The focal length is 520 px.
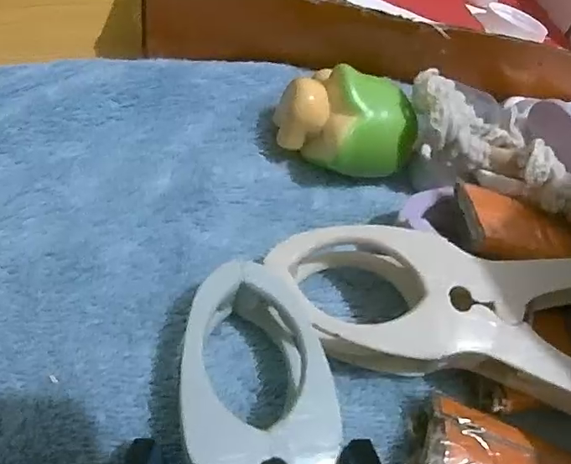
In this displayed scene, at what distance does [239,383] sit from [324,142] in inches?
3.13

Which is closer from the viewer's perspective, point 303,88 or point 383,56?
point 303,88

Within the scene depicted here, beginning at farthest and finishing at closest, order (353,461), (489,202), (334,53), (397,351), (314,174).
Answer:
(334,53) > (314,174) > (489,202) > (397,351) > (353,461)

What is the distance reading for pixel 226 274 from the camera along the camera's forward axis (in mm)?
129

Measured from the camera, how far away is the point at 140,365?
12.6 cm

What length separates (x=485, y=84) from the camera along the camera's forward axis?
210mm

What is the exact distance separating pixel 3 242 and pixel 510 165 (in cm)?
16.1

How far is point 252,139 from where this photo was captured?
17.9cm

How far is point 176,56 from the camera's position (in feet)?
0.657

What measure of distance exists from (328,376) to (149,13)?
149 mm

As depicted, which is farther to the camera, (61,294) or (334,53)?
(334,53)

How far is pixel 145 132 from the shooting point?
17.3cm

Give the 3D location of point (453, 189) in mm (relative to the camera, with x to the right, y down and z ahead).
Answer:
(52, -15, 156)

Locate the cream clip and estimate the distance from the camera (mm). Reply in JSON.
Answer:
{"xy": [452, 310], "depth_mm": 125}

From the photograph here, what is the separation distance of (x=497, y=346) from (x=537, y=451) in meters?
0.037

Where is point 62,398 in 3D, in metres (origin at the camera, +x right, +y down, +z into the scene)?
(-0.057, 0.041, 0.117)

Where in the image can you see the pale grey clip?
(263, 411)

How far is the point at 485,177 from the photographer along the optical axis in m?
0.160

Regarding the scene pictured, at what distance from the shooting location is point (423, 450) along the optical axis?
0.398 ft
